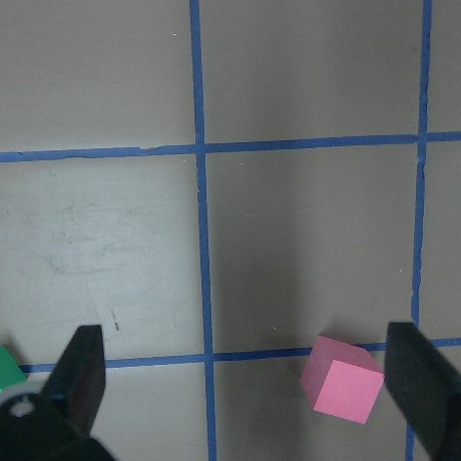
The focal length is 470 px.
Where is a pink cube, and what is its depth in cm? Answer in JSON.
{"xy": [341, 380], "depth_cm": 49.3}
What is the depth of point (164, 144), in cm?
49.6
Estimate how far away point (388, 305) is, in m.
0.539
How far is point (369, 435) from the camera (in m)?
0.568
